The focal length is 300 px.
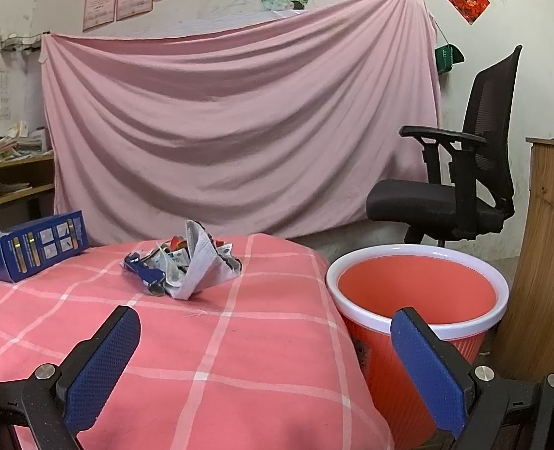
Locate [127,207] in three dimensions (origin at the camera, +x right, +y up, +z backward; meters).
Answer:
(-0.657, 0.076, -1.199)

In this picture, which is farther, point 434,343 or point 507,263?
point 507,263

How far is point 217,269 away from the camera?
0.272m

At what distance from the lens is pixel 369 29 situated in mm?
1097

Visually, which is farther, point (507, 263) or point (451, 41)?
point (507, 263)

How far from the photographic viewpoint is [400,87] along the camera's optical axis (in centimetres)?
115.0

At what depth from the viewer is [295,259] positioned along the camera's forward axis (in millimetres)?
447

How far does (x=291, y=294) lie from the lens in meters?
0.327

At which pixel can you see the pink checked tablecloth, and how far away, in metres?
(193, 359), 0.205 metres

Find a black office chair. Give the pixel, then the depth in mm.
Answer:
[460,170], 615 mm

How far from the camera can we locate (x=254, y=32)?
107.9 centimetres

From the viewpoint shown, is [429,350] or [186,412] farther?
[186,412]

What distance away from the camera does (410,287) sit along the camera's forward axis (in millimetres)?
504

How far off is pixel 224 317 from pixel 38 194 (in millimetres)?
1259

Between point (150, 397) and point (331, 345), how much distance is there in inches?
6.16

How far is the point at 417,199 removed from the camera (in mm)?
765

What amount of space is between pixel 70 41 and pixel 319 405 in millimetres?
1649

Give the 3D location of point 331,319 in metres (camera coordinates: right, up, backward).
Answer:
(0.056, -0.096, -0.289)

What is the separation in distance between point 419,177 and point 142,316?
128.8cm

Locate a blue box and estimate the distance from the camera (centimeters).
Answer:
(33, 245), 35.3 centimeters
